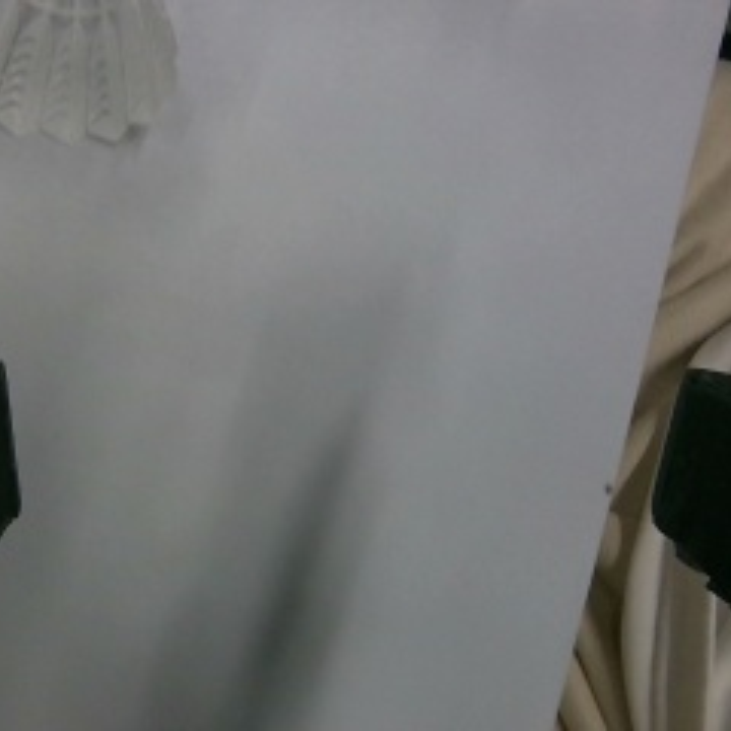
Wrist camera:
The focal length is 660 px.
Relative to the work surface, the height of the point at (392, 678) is 0 mm.
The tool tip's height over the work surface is 56 mm.
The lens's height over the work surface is 169 mm.
